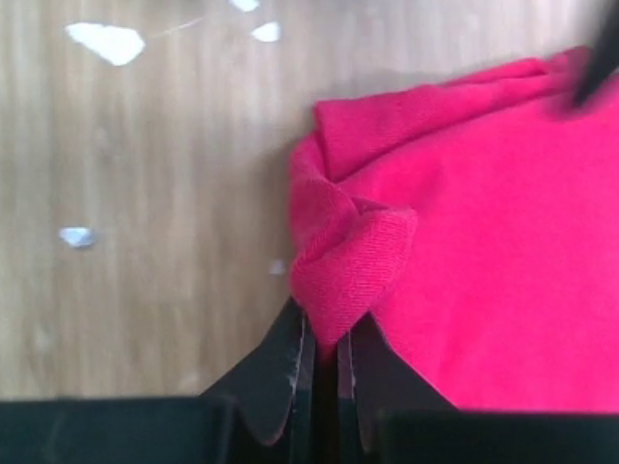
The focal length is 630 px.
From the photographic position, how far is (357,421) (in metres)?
0.081

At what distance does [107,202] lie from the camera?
0.492 feet

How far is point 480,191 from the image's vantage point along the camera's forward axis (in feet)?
0.636

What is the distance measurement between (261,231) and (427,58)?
0.089 metres

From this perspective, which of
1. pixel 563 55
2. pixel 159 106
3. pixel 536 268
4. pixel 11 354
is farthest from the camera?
pixel 563 55

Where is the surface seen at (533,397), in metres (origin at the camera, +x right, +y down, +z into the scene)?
(0.074, 0.055, 0.202)

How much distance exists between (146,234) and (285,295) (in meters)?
0.043

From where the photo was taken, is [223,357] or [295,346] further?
[223,357]

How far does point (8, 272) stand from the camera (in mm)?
138

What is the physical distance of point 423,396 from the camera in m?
0.088

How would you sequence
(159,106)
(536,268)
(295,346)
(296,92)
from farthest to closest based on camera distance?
(536,268) → (296,92) → (159,106) → (295,346)

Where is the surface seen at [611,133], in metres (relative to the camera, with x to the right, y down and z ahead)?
(0.114, -0.037, 0.231)

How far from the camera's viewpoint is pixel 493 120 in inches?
7.84

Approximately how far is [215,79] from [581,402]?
0.539 feet

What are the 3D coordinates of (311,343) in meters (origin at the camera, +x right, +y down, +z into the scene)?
(0.000, 0.020, 0.115)

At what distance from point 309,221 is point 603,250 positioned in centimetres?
14.0

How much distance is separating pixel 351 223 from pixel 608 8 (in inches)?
2.51

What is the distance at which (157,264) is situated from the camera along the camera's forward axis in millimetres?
156

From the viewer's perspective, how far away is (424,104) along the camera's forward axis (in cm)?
19.0

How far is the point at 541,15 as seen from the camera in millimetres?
250

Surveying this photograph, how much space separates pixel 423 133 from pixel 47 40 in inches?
4.13

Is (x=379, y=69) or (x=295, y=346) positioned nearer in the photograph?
(x=295, y=346)

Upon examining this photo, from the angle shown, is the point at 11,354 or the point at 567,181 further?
the point at 567,181
